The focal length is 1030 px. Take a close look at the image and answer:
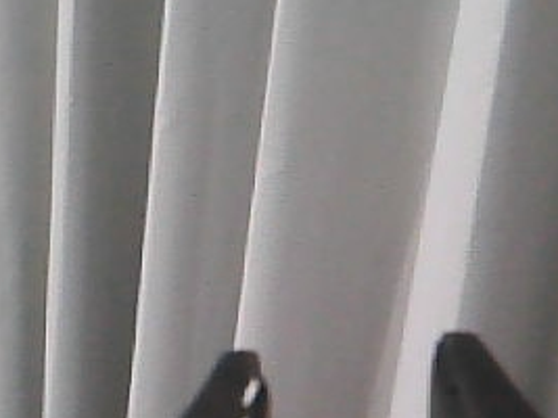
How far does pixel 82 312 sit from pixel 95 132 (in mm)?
129

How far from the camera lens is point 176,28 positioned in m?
0.610

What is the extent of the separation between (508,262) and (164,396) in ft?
0.957

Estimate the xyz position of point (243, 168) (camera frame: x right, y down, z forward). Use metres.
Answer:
(-0.022, -0.026, 0.645)

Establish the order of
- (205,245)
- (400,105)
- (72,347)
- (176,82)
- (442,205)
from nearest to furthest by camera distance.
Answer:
1. (442,205)
2. (400,105)
3. (176,82)
4. (205,245)
5. (72,347)

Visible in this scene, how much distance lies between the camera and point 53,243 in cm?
71.2

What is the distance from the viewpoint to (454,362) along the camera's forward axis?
0.106 metres

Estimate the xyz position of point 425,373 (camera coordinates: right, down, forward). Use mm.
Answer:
(76, 85, 537)

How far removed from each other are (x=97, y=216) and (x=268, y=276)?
171 mm

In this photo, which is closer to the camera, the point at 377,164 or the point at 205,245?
the point at 377,164

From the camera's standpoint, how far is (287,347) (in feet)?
2.015

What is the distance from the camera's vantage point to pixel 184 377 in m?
0.697

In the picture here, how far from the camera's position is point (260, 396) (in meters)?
0.099

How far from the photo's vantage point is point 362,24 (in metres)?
0.539

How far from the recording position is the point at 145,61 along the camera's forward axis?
0.687 meters

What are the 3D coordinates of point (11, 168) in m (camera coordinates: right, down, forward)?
(-0.191, -0.030, 0.751)

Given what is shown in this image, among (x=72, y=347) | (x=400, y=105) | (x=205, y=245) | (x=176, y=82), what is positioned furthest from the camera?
(x=72, y=347)

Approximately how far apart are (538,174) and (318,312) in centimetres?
17.4

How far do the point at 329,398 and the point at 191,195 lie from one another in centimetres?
15.1

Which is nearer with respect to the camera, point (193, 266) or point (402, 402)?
point (402, 402)

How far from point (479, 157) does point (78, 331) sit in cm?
36.2

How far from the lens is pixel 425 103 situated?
562 mm

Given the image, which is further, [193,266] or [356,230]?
[193,266]
